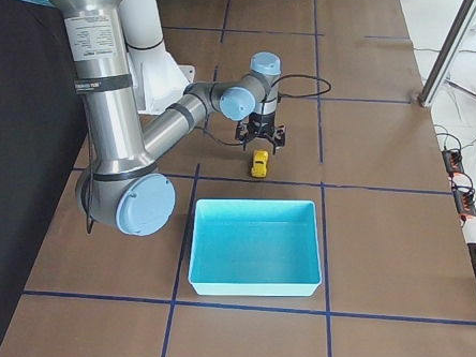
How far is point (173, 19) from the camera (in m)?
1.761
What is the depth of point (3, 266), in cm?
110.5
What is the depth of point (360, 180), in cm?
125.3
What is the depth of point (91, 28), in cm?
60.6
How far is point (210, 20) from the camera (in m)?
1.764
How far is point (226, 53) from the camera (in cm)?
162.4
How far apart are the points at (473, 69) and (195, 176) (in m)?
1.334
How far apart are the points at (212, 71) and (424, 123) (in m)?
0.809
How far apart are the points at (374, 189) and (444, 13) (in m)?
1.280
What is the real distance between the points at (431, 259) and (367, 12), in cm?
121.9
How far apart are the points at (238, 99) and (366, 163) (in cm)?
56.7
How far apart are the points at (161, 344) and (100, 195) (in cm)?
44.9
